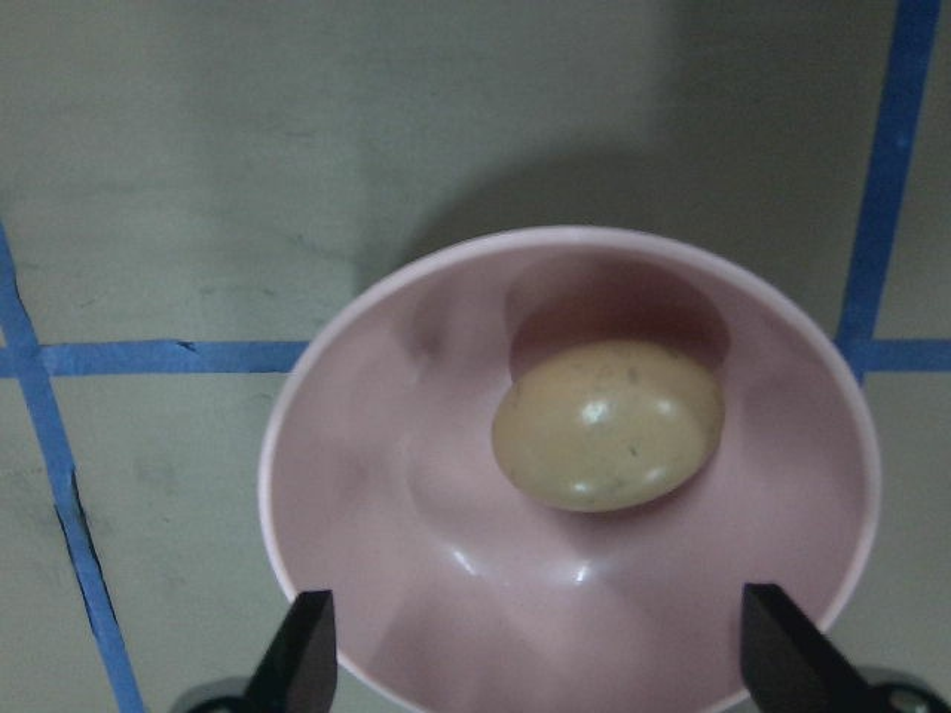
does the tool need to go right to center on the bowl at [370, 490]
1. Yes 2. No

2. No

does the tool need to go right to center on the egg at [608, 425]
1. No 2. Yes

2. Yes

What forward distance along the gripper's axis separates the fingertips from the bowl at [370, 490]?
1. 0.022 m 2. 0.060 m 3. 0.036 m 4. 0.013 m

3. 0.036 m

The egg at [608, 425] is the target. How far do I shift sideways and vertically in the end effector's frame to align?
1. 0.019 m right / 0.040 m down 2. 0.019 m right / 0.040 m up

2. 0.019 m right / 0.040 m up

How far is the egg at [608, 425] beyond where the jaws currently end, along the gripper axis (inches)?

0.5 in

